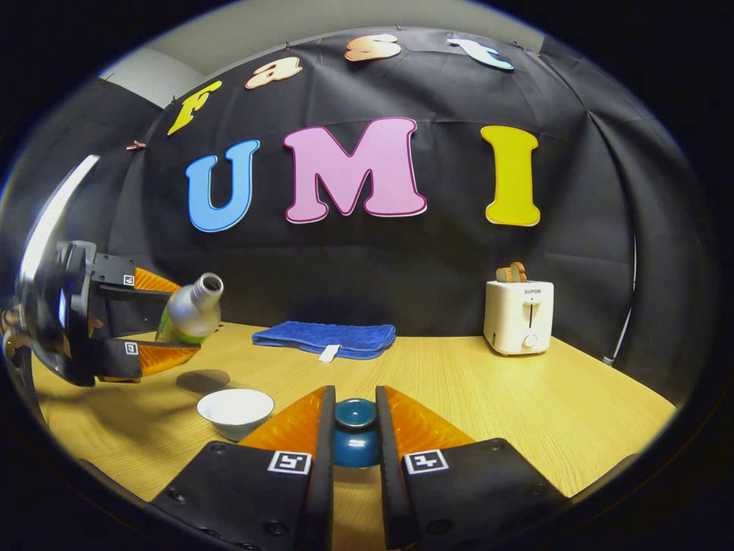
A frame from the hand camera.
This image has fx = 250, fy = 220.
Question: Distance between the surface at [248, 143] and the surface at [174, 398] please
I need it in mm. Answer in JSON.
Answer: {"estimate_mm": 830}

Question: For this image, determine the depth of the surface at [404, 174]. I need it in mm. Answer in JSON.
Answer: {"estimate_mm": 557}

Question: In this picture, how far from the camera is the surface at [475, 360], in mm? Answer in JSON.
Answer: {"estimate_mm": 419}

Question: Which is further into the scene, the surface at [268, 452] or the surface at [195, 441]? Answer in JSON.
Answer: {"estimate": "surface at [195, 441]"}

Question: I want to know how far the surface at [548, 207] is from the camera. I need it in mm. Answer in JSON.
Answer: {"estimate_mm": 466}

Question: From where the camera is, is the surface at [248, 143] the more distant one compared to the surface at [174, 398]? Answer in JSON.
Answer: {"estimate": true}

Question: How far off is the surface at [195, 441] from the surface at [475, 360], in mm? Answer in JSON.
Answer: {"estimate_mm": 477}

